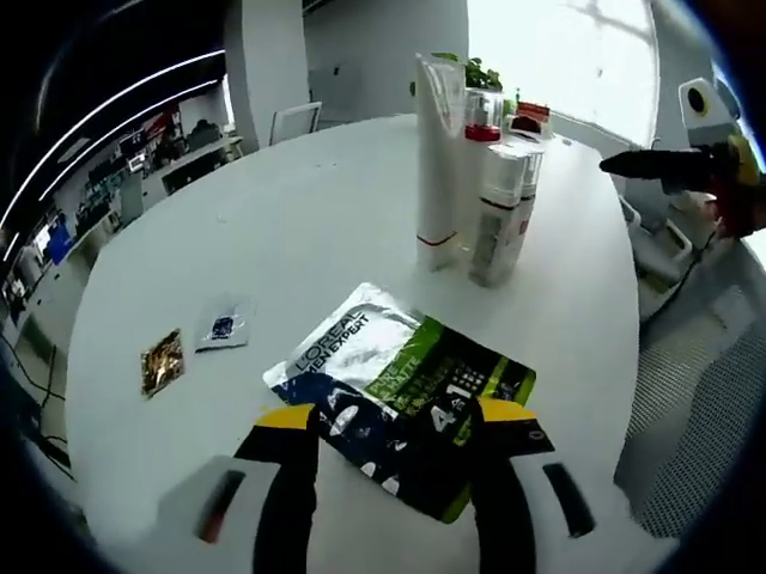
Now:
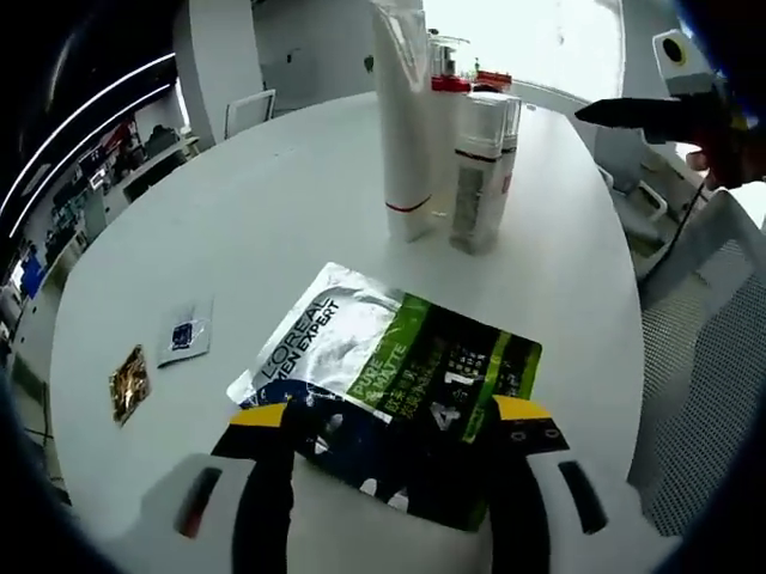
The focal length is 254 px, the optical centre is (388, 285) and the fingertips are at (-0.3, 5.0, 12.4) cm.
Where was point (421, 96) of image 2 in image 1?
[455, 143]
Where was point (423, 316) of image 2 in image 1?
[437, 336]
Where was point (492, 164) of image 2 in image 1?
[510, 211]
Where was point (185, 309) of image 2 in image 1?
[227, 305]
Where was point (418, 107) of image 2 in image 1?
[451, 153]
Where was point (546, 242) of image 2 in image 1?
[558, 278]
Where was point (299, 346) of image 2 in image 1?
[331, 347]
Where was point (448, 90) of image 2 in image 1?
[479, 140]
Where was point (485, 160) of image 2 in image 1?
[504, 208]
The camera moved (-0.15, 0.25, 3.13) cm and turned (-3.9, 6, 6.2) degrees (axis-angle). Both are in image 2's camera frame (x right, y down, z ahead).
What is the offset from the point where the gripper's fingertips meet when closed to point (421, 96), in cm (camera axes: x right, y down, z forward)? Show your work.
In image 1: (455, 143)
Lens distortion: too large to triangulate
Depth ~ 13.0 cm
Right of the camera ~ 2.1 cm
Down from the camera ~ -12.4 cm
From the fingertips = (right, down, depth) - fingertips = (2.1, -12.4, 13.0) - (-0.3, 5.0, 12.4) = (2.4, -17.4, 0.6) cm
If I closed now, would that point be between the fingertips? no
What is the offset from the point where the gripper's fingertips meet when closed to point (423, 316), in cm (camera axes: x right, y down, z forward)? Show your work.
In image 1: (437, 336)
Lens distortion: small
With the camera's turn undone = (437, 336) rotated by (3.9, -6, -6.2) degrees = (414, 314)
Disparity in x = 414 - 423 = -9 px, too small to triangulate
Depth ~ 15.7 cm
Right of the camera = (x - centre x) * depth / focal length = (423 - 388) * 15.7 / 254 = 2.2 cm
Down from the camera = (y - centre y) * depth / focal length = (316 - 285) * 15.7 / 254 = 1.9 cm
From the fingertips = (right, down, depth) - fingertips = (2.2, 1.9, 15.7) - (-0.3, 5.0, 12.4) = (2.5, -3.1, 3.3) cm
If I closed now, would that point be between the fingertips? no
